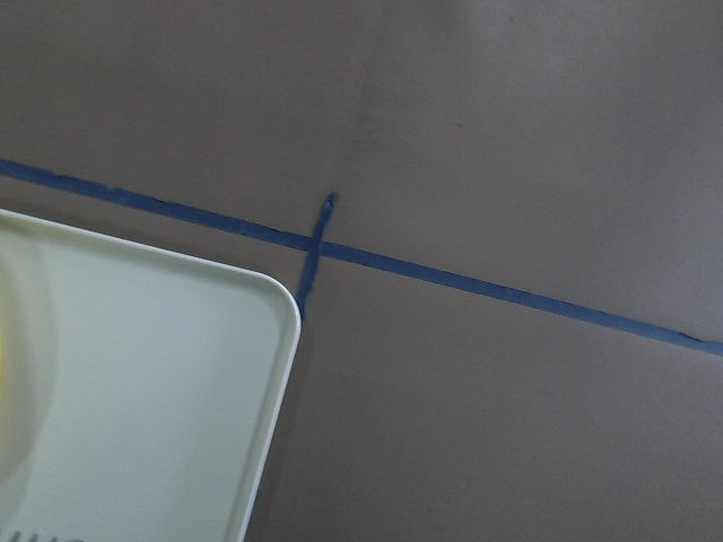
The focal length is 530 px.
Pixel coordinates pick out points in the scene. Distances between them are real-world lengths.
The spot at pixel <299, 484> lies at a distance from the spot at pixel <688, 313> of about 31.7 cm.
The spot at pixel <504, 489> has a depth from the camera of 36.6 cm.
The range from the camera to the spot at pixel <537, 122> is 38.7 cm.
The range from the camera to the spot at pixel <138, 95> is 33.2 cm.
As for the spot at pixel <293, 461> and the spot at pixel <688, 313>, the farther away is the spot at pixel <688, 313>.
The spot at pixel <340, 45> is at a depth of 36.0 cm.
In the real scene, the spot at pixel <340, 45> and the spot at pixel <537, 122> are separated by 15.3 cm, point to point.
